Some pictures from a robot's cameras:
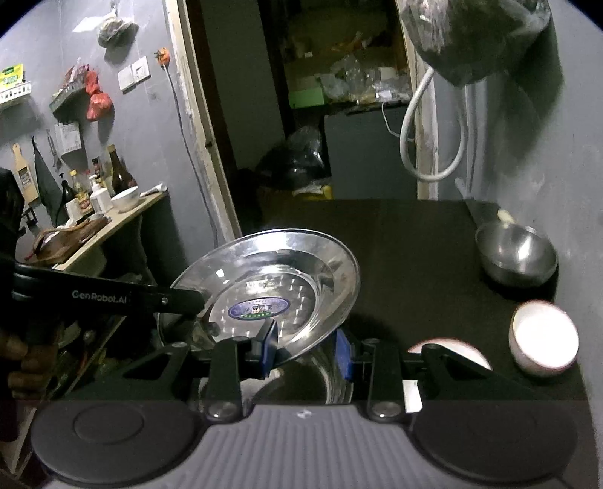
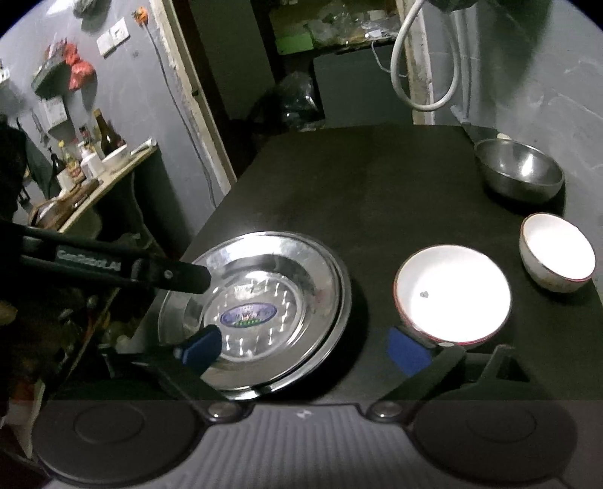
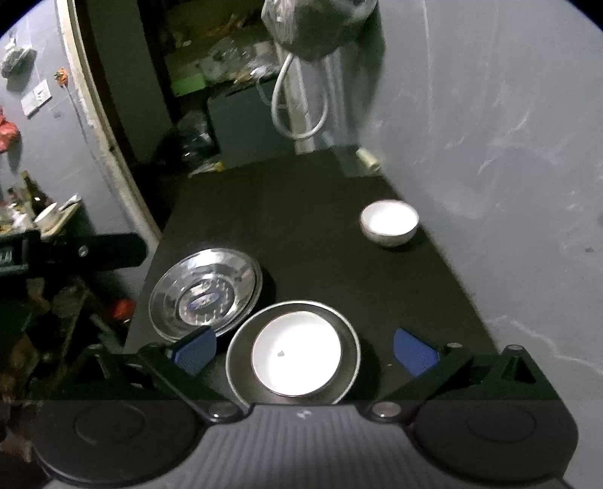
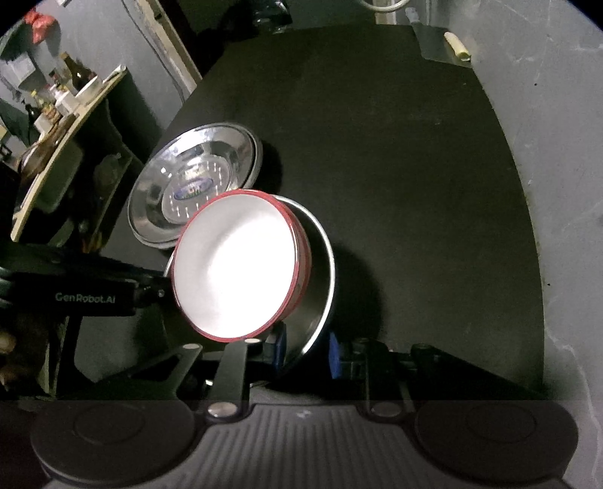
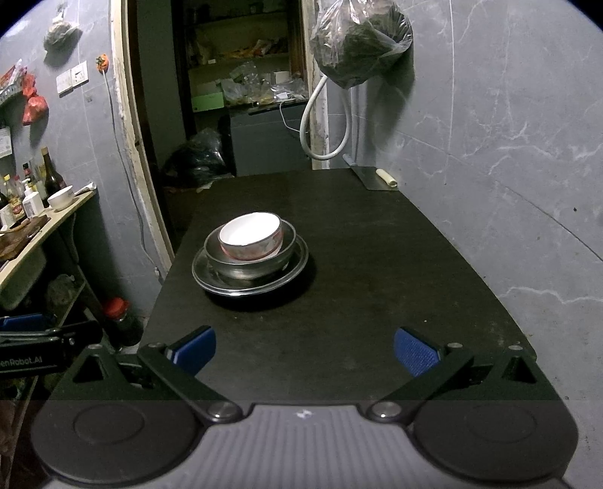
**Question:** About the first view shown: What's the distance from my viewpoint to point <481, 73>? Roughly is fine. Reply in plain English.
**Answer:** Measured from the camera, point <481, 73> is 30 cm away.

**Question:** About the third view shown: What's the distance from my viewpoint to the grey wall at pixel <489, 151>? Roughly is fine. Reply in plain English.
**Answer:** Measured from the camera, the grey wall at pixel <489, 151> is 22 cm away.

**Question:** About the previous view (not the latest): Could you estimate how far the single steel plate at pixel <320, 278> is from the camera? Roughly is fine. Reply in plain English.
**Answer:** The camera's distance to the single steel plate at pixel <320, 278> comes out to 14 cm.

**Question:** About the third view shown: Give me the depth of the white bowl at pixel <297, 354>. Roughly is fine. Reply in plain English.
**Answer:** The camera depth at the white bowl at pixel <297, 354> is 26 cm.

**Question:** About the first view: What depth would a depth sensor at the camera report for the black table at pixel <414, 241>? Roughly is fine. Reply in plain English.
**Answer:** Looking through the camera, the black table at pixel <414, 241> is about 42 cm away.

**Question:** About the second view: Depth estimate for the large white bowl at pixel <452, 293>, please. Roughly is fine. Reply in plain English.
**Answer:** The camera is separated from the large white bowl at pixel <452, 293> by 19 cm.

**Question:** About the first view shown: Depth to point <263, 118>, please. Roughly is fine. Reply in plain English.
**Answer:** The z-distance from the camera to point <263, 118> is 176 cm.

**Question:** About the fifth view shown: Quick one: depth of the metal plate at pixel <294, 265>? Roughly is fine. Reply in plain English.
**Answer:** The depth of the metal plate at pixel <294, 265> is 37 cm.

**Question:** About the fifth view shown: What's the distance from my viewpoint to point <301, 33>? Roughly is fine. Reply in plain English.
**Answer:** The photo places point <301, 33> at a depth of 154 cm.

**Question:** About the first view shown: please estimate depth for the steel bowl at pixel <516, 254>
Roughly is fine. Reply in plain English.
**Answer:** Looking through the camera, the steel bowl at pixel <516, 254> is about 31 cm away.

